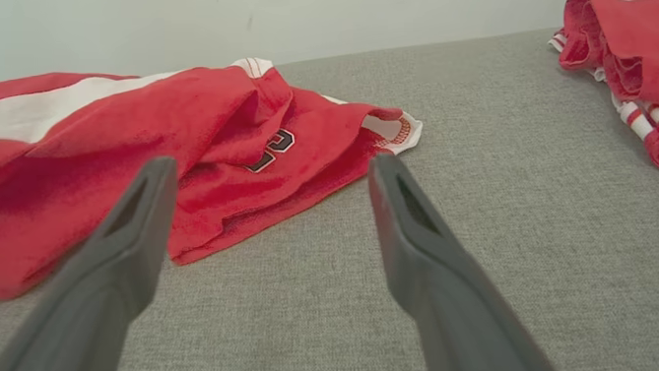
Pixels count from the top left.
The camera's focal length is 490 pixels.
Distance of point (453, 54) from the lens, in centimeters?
40.4
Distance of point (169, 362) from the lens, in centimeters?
19.4
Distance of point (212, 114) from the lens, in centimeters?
25.5
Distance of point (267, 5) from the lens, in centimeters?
57.6
